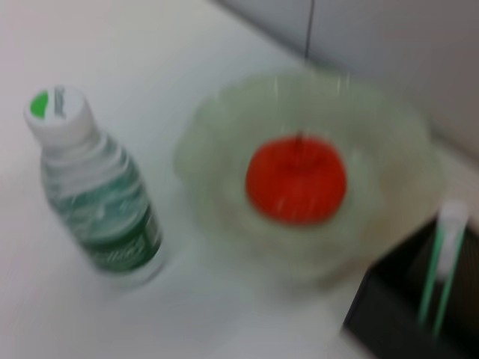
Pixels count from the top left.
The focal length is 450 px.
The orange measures 8 cm across.
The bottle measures 6 cm across.
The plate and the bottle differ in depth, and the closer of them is the bottle.
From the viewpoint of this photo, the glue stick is 26 cm away.
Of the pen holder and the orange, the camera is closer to the pen holder.
